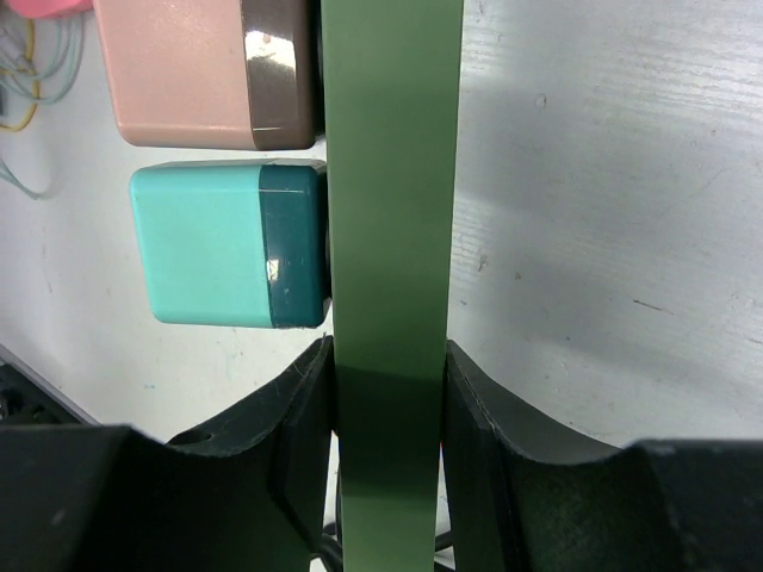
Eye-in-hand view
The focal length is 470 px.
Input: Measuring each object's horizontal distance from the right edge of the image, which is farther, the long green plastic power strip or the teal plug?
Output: The teal plug.
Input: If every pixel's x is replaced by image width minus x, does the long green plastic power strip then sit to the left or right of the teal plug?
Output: Left.
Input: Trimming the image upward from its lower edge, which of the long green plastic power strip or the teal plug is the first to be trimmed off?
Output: The teal plug.
